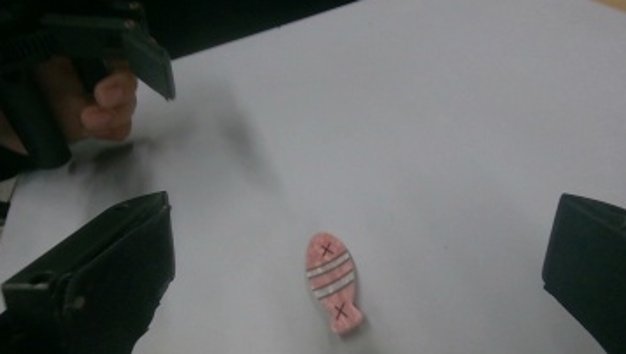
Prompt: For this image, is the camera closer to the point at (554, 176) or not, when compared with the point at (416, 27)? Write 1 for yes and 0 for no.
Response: 1

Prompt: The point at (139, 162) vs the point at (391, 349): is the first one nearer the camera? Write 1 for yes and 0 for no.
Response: 0

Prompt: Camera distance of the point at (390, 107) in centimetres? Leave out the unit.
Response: 27.8

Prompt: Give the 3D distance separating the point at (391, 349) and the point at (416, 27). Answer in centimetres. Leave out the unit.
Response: 29.4

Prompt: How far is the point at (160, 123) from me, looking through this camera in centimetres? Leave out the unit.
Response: 31.7

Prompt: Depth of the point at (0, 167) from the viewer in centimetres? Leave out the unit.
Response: 30.4

